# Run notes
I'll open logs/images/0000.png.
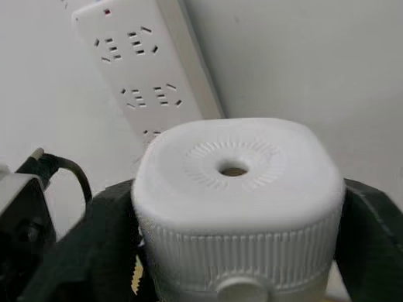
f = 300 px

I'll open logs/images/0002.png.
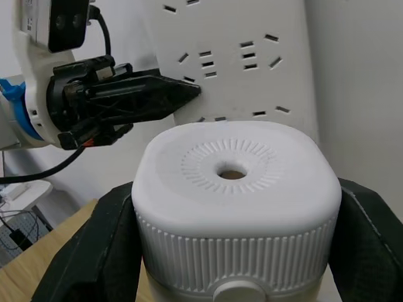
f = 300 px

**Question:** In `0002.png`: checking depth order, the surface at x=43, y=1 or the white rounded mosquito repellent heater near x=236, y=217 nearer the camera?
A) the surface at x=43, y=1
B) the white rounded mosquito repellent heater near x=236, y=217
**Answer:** B)

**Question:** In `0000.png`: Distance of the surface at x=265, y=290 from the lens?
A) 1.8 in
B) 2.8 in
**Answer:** B)

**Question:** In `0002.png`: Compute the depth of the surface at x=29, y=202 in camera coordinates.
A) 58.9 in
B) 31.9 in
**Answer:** B)

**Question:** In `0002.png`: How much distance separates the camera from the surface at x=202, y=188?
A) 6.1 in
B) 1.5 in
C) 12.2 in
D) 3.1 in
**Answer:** D)

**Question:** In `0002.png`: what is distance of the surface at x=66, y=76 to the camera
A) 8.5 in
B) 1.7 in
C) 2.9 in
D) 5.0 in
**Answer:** A)

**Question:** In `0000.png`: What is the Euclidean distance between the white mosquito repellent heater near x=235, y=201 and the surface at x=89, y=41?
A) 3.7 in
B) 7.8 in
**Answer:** B)

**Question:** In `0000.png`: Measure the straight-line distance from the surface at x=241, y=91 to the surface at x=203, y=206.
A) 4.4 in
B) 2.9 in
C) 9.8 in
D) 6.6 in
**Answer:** D)

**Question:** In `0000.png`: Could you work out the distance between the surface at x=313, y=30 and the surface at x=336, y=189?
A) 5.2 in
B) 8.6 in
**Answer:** A)

